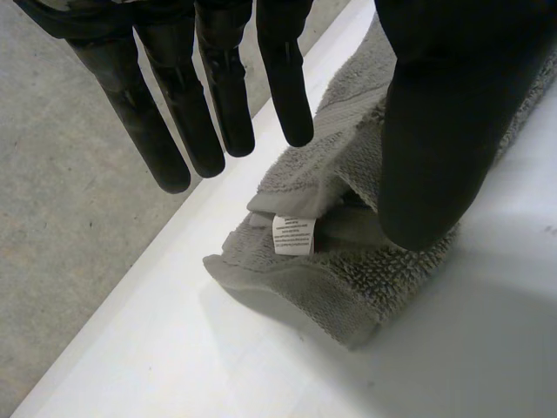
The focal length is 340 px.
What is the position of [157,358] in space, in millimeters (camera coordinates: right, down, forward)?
(-96, 116, 268)

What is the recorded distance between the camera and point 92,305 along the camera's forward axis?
0.589 metres

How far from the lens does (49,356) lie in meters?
0.565

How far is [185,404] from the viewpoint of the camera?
7.83 inches

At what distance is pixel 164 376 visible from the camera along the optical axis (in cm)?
23.9

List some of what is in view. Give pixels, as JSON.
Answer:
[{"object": "white label", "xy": [294, 236]}]

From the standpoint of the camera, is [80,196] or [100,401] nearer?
[100,401]

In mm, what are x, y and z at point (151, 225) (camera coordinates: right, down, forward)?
(-234, 26, 626)

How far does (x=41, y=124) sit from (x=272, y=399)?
23.05 inches

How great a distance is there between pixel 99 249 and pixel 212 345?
0.457m

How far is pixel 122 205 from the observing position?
60.2 centimetres

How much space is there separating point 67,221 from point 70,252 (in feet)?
0.169

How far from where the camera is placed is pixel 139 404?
0.788 ft

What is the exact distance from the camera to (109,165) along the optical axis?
588 millimetres

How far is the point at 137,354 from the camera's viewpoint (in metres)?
0.302

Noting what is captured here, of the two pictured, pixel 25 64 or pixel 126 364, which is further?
pixel 25 64

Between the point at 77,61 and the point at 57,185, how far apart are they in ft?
0.682

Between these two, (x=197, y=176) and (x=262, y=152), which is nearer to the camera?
(x=262, y=152)
